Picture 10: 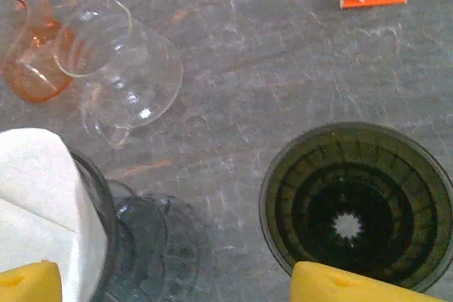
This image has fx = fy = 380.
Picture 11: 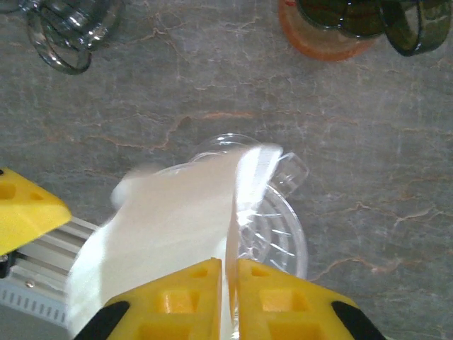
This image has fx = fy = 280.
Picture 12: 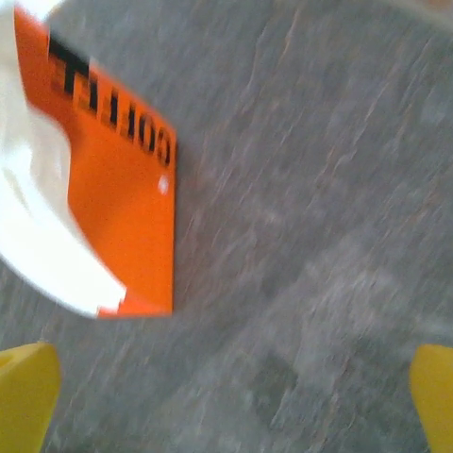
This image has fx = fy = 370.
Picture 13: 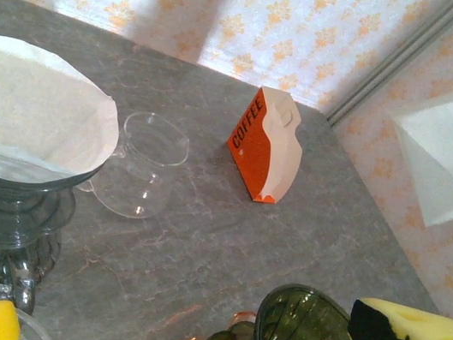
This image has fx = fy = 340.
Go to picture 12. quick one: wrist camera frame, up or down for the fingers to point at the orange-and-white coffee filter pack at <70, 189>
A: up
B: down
A
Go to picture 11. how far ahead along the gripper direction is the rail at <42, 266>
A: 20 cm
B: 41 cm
A
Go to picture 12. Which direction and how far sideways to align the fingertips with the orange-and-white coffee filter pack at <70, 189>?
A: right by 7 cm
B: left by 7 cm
B
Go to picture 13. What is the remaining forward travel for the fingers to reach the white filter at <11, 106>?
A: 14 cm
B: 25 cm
A
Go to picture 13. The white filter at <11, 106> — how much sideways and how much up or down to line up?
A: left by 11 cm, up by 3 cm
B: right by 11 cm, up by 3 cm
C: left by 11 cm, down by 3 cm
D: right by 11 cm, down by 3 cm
A
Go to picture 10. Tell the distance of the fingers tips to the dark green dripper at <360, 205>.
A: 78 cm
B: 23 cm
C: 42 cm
B
